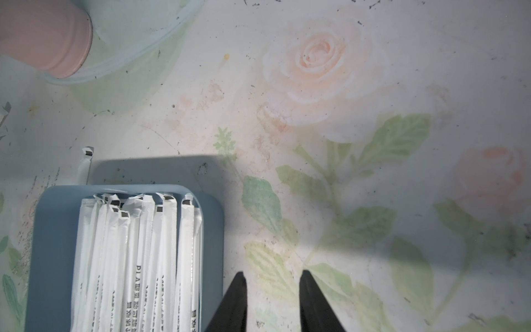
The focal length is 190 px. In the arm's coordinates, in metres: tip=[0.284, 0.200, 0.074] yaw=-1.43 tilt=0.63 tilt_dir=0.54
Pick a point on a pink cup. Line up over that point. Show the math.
Pink cup: pixel (45, 28)
Going straight down, the gripper lands at: (290, 245)
Gap right in the image ≈ -0.264 m
Gap up in the image ≈ 0.206 m
Image right, in the arm's axes = (cos(yaw), sin(yaw)) = (cos(-1.43), sin(-1.43)) = (0.140, -0.990)
Image up, in the arm's axes = (-sin(yaw), cos(yaw)) = (0.990, 0.140)
Move = gap right × image right + gap up × image up = -0.264 × (0.140, -0.990) + 0.206 × (0.990, 0.140) = (0.167, 0.290) m
Goal = tip + move = (0.284, 0.200) + (0.167, 0.290) = (0.451, 0.490) m
Distance to move = √(0.167² + 0.290²) = 0.335 m
Lined up before the move (within 0.02 m)? 0.335 ≥ 0.02, so no
